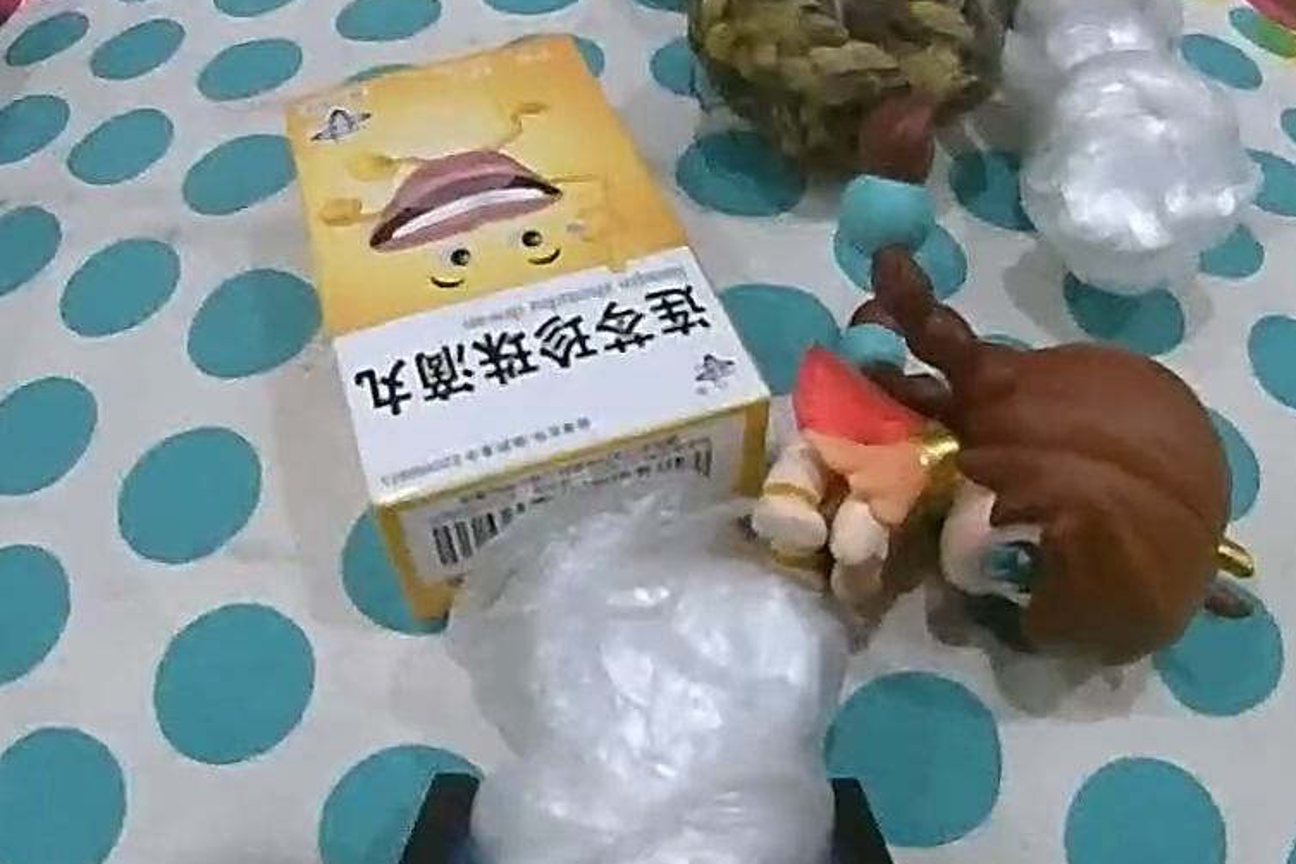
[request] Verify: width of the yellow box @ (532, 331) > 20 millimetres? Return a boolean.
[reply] True
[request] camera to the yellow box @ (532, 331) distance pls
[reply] About 0.133 metres.
